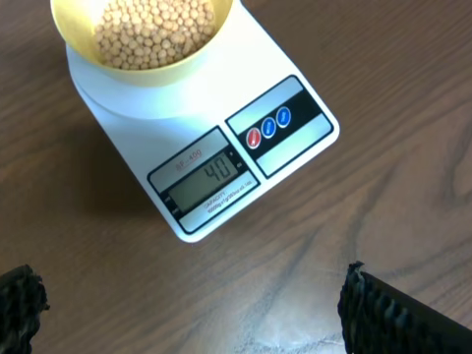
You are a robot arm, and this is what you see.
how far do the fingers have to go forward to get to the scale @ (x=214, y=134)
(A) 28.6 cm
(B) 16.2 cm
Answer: B
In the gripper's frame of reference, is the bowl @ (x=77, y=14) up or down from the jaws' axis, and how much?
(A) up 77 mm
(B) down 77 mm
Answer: A
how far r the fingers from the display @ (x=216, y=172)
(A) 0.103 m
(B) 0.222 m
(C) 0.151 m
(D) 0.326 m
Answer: C
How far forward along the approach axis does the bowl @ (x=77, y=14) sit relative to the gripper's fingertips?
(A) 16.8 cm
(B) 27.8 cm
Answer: A
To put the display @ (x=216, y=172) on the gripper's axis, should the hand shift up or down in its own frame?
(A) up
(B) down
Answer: B
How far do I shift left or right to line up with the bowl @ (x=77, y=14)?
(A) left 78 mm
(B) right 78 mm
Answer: A
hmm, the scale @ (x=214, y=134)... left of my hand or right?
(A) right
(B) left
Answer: A
